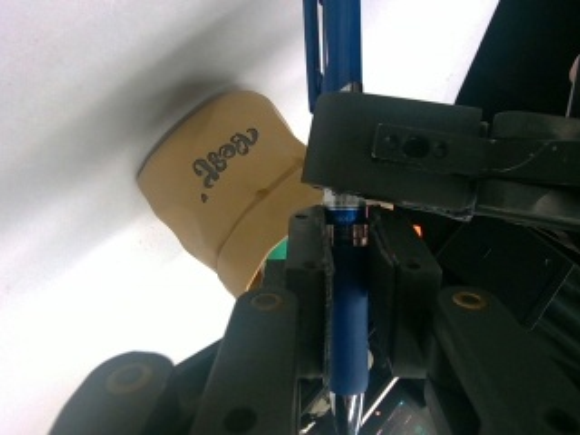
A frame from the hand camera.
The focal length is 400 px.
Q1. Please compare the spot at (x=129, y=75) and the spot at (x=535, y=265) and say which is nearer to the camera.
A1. spot at (x=129, y=75)

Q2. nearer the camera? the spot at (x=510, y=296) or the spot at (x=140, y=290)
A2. spot at (x=140, y=290)

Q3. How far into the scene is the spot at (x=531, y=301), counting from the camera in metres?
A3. 1.336

